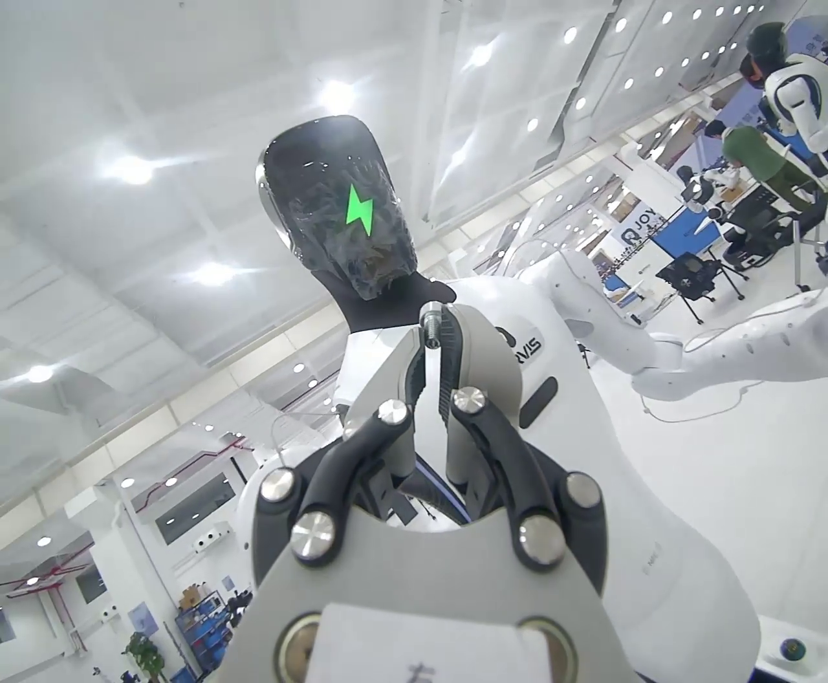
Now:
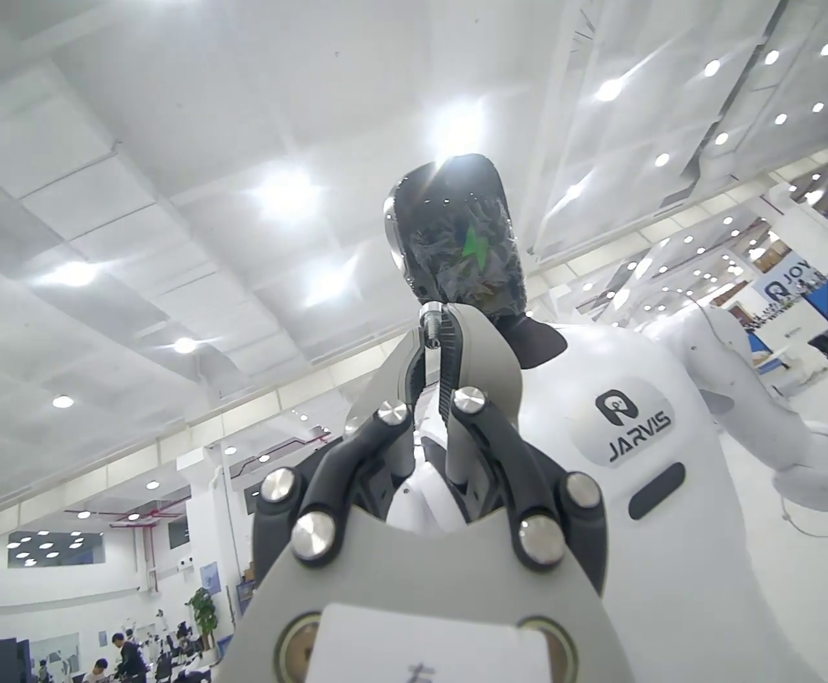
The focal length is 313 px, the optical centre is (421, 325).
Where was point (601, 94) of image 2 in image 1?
[474, 59]
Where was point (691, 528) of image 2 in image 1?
[568, 429]
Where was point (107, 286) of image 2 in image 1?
out of view
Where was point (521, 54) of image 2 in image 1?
[389, 14]
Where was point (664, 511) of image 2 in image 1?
[545, 420]
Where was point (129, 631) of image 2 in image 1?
out of view
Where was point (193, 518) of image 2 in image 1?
[104, 564]
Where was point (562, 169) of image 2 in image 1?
[442, 136]
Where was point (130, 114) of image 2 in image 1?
out of view
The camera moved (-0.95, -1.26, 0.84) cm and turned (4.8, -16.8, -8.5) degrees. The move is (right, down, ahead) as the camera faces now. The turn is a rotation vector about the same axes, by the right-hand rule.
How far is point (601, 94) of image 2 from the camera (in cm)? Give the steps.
Same point in image 1: (474, 59)
Lens distortion: too large to triangulate
Estimated depth ~ 341.9 cm
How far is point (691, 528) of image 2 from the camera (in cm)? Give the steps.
Same point in image 1: (568, 429)
Lens distortion: too large to triangulate
Estimated depth ~ 26.4 cm
